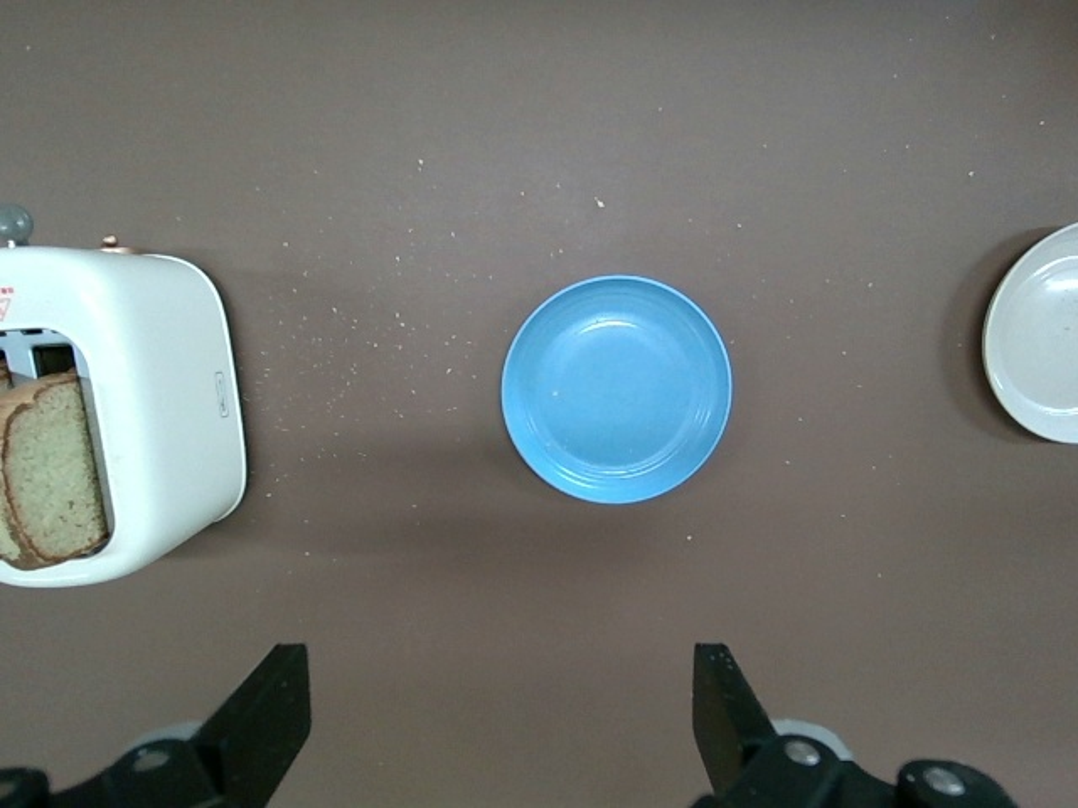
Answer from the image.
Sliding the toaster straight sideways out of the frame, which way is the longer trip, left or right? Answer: Right
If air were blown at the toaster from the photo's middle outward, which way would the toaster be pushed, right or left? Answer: Left
